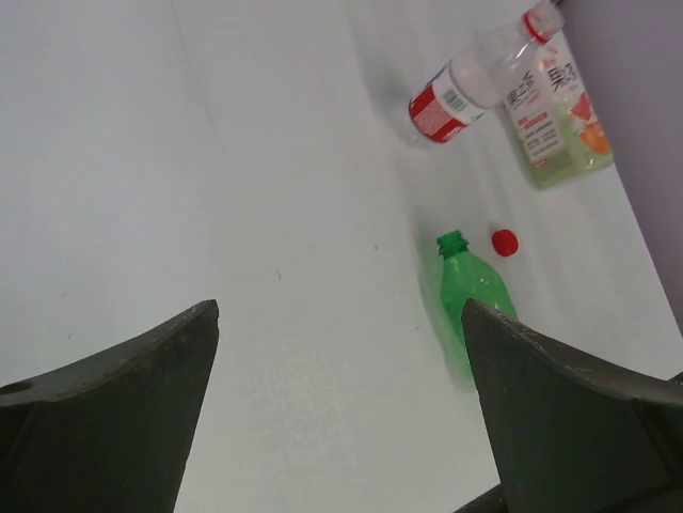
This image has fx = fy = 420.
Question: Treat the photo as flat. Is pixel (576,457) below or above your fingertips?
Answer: below

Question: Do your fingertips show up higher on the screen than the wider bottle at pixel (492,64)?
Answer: no

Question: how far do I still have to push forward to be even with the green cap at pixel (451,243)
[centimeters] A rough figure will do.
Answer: 19cm

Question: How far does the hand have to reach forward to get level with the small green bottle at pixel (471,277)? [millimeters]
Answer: 157mm

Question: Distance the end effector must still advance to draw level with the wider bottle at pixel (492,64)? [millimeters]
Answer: 291mm

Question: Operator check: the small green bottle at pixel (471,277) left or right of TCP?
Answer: right

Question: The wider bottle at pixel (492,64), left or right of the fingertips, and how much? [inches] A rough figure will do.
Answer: right 5in

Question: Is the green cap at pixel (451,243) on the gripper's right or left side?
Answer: right

